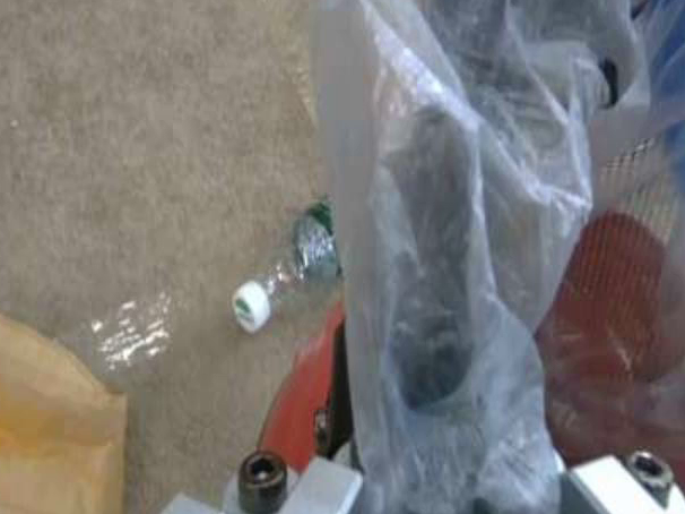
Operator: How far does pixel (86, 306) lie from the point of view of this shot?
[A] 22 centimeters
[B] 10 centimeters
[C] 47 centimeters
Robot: [C] 47 centimeters
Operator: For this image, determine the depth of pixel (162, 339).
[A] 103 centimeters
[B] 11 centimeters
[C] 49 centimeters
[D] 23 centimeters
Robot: [C] 49 centimeters
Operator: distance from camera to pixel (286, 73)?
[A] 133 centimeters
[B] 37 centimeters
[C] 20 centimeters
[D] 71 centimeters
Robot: [D] 71 centimeters
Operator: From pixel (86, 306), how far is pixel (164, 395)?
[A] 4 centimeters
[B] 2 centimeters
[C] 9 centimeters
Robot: [C] 9 centimeters
